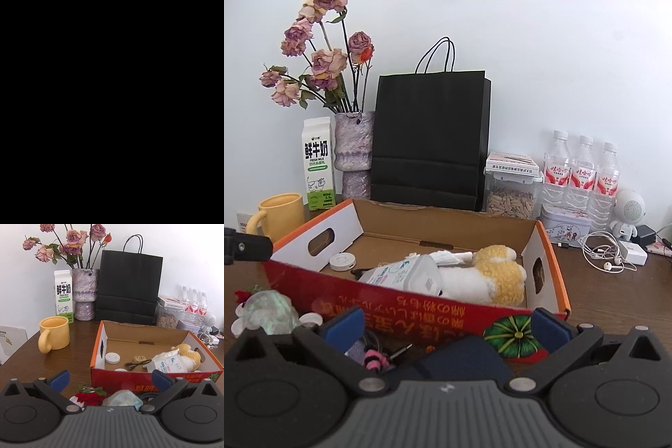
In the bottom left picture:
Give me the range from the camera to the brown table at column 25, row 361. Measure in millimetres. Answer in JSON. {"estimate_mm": 300}
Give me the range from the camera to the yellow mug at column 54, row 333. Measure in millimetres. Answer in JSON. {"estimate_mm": 342}
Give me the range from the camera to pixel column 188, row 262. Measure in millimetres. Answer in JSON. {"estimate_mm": 492}
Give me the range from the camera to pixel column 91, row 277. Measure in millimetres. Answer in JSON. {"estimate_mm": 495}
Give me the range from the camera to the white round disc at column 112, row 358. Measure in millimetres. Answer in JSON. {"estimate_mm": 345}
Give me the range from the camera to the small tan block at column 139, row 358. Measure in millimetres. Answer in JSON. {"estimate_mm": 348}
